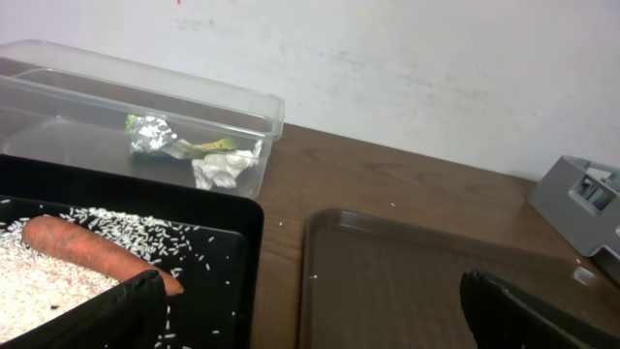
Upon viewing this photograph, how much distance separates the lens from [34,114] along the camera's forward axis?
12.05 inches

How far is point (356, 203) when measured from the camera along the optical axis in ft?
1.463

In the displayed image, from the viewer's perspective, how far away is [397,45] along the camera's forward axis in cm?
54.7

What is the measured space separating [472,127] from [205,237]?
0.553 m

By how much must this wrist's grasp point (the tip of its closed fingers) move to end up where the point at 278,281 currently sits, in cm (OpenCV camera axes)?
(-3.1, 6.8, 20.4)

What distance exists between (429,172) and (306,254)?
14.21 inches

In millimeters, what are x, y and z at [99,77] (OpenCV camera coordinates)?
(-288, -132, 420)

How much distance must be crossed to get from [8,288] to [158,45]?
1.445 feet

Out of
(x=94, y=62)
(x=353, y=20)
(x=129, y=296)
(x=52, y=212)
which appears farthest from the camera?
(x=353, y=20)

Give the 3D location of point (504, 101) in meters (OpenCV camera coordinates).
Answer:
(0.370, -0.142, 0.601)

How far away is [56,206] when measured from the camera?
0.985 feet

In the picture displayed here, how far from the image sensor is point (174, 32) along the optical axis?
530 millimetres

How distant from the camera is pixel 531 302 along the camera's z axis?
2.62 inches

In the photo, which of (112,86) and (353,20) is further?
(353,20)

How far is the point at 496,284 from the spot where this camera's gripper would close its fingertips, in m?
0.050

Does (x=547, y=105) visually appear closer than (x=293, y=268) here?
No

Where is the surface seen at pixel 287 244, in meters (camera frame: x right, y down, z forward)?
(-0.027, 0.076, 0.343)

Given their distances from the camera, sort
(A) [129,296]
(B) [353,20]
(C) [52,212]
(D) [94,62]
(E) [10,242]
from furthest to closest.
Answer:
1. (B) [353,20]
2. (D) [94,62]
3. (C) [52,212]
4. (E) [10,242]
5. (A) [129,296]

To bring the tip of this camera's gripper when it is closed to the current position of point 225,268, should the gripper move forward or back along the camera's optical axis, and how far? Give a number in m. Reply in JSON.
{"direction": "forward", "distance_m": 0.198}

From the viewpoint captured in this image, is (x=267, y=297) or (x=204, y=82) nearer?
(x=267, y=297)

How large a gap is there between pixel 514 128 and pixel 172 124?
0.636 metres

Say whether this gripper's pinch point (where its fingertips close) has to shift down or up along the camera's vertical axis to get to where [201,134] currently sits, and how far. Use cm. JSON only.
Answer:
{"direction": "up", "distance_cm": 7.5}

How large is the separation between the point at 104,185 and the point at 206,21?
346mm

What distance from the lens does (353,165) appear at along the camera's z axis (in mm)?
538

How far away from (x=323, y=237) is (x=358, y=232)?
0.051m

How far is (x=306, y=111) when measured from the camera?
23.83 inches

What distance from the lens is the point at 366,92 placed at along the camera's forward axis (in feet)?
1.931
